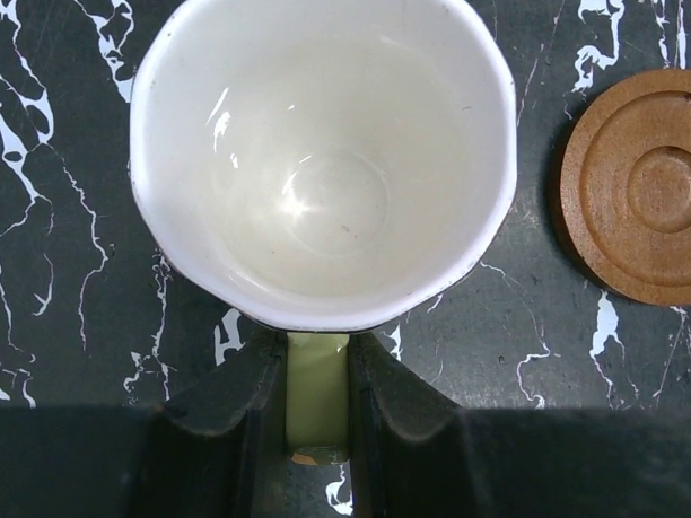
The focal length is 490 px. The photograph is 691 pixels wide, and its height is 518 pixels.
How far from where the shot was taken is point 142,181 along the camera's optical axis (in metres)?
0.099

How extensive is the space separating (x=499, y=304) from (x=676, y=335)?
0.091 metres

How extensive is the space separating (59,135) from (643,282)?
273mm

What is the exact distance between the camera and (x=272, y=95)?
11.6cm

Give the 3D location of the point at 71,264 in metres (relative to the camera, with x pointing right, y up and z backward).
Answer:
(-0.122, -0.003, -0.211)

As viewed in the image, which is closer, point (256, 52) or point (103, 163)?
point (256, 52)

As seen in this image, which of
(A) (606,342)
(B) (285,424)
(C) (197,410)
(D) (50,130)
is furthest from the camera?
(A) (606,342)

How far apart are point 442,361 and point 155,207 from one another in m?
0.165

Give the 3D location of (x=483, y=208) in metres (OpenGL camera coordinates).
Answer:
(0.028, 0.010, -0.102)

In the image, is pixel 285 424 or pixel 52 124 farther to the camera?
pixel 52 124

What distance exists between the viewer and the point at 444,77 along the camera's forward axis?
4.26 inches

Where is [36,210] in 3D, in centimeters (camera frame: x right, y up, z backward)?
(-13.7, 2.2, -21.0)

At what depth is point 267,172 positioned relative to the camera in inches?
4.79

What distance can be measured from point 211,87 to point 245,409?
0.231ft

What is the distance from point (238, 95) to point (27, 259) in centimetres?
15.7

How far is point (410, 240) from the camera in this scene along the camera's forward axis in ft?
0.370

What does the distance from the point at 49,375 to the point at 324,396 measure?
16.4 centimetres

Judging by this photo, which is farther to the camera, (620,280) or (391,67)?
(620,280)

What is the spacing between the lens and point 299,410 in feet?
0.354

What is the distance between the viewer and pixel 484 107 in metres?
0.104

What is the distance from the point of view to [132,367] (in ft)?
0.703

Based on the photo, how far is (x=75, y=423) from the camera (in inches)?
1.28

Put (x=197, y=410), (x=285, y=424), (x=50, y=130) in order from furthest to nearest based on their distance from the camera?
(x=50, y=130) → (x=285, y=424) → (x=197, y=410)
